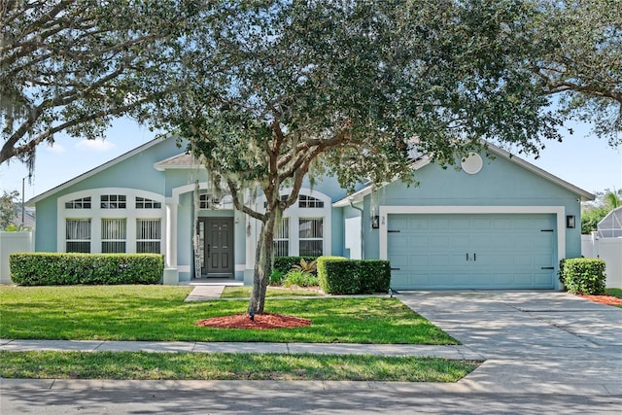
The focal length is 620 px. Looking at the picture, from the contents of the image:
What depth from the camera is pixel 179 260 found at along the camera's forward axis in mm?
19453

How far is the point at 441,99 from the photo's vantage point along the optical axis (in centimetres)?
928

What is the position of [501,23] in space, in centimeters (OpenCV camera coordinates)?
(299, -289, 972)

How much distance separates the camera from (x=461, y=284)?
17.4 m

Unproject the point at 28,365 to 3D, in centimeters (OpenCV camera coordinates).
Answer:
(-352, 198, 770)

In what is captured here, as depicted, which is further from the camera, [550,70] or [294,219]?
[294,219]

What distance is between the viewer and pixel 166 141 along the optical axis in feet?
68.5

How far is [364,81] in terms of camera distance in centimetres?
935

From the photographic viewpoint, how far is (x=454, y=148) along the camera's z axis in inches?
396

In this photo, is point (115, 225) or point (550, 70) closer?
point (550, 70)

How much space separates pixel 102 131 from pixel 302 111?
5728 mm

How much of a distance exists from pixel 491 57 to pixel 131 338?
707cm

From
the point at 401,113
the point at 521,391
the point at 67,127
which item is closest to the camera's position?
the point at 521,391

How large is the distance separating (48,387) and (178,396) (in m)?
1.55

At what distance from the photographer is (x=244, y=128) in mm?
10055

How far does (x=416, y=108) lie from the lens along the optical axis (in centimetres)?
919

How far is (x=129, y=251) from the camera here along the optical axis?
19828 mm

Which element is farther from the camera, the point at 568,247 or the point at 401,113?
the point at 568,247

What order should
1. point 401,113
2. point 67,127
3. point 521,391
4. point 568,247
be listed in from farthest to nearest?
1. point 568,247
2. point 67,127
3. point 401,113
4. point 521,391

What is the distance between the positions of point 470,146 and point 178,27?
16.7ft

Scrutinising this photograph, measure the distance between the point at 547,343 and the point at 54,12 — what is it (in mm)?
9650

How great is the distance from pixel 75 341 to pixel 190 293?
7.24 meters

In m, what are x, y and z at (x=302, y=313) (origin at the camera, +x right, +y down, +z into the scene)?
(-0.17, 2.16, 12.59)
